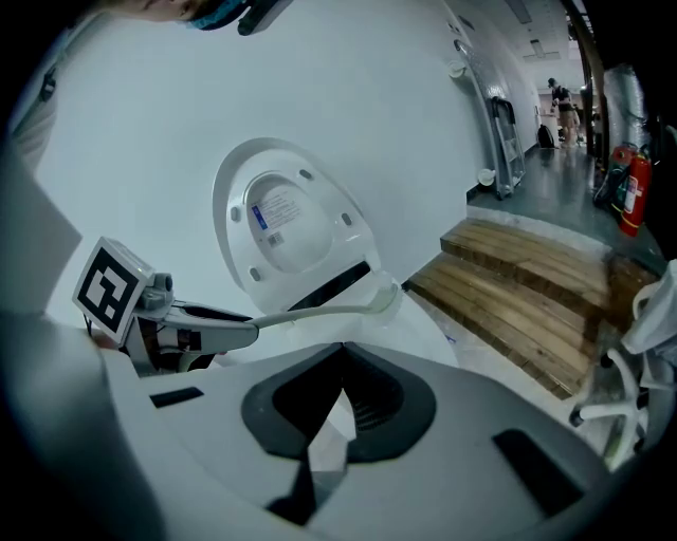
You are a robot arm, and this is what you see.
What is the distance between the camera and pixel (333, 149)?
21.1 in.
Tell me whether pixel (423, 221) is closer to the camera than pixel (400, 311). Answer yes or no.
No.
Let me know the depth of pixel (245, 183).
15.5 in.
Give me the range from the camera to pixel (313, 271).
17.6 in.
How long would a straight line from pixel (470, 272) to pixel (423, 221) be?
15.8 in.
